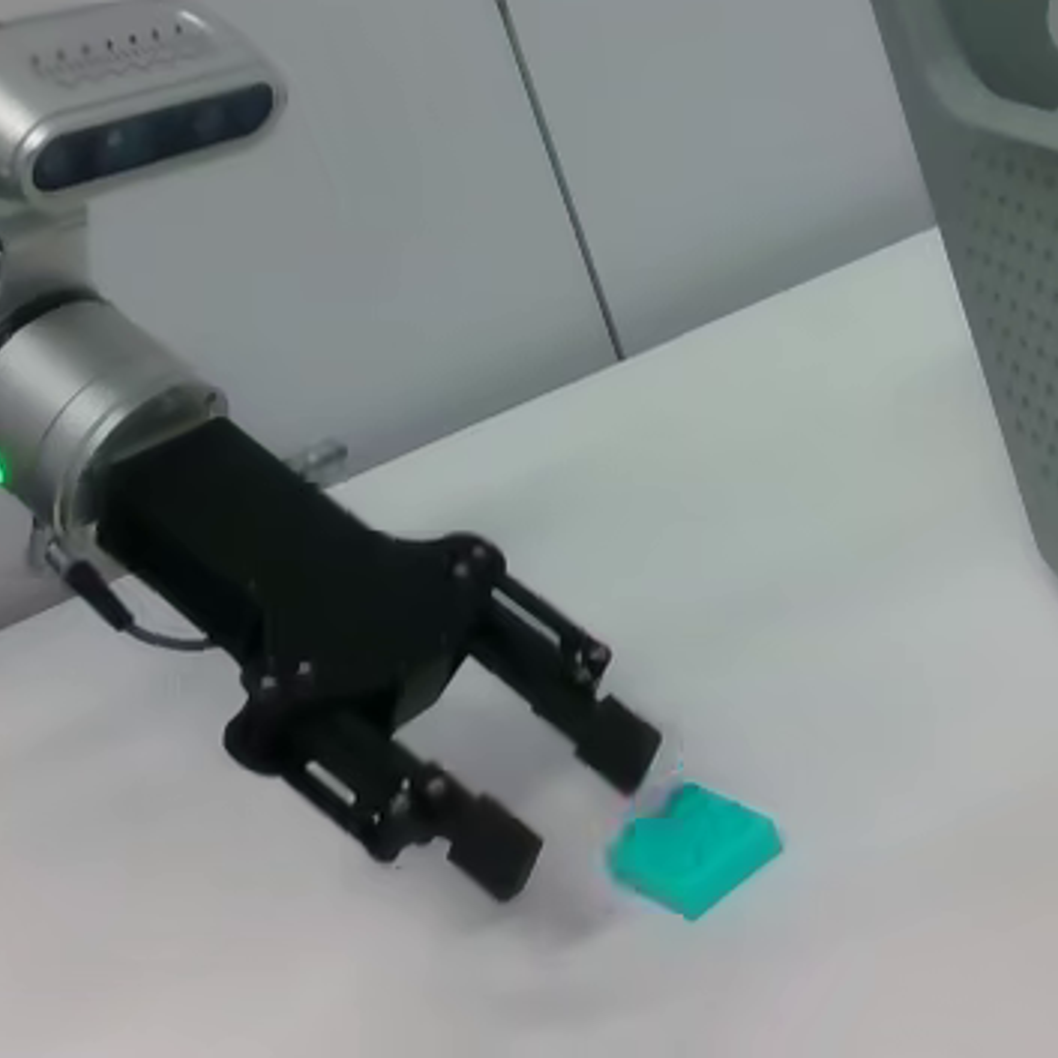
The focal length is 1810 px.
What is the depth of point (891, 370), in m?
0.720
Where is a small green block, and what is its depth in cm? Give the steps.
Location: (681, 855)
Edge pixels: (636, 892), (743, 806)
Span in the image = √((743 − 636)² + (892 − 806)²) = 137 px
True span ≈ 3.5 cm
Depth = focal length × true span ÷ span in the image = 1810 × 3.5 ÷ 137 = 46.2 cm
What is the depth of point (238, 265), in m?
0.820
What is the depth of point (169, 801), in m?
0.596
